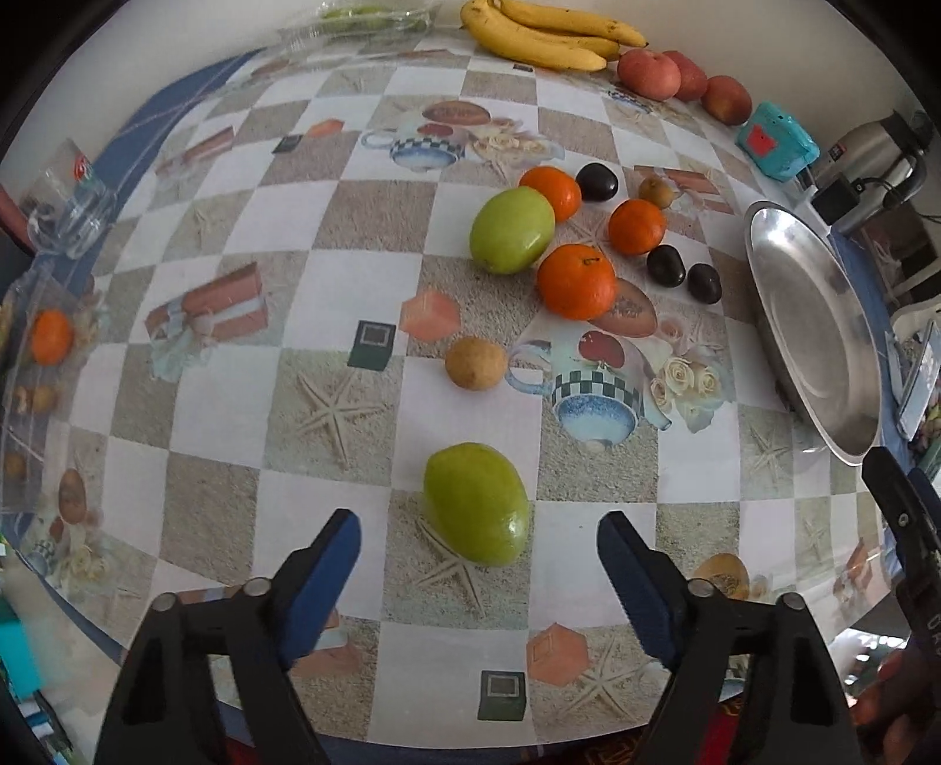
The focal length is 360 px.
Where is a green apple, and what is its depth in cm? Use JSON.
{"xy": [475, 495], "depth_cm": 12.6}
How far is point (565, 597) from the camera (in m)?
0.150
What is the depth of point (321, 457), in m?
0.154
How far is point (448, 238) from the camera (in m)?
0.184
